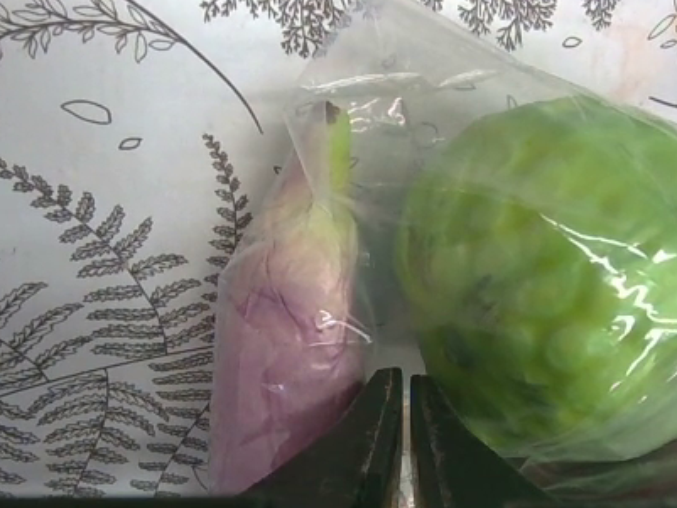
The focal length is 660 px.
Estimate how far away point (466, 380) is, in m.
0.130
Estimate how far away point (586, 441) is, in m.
0.128
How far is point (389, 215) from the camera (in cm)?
15.5
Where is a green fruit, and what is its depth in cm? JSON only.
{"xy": [579, 247], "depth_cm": 11.2}
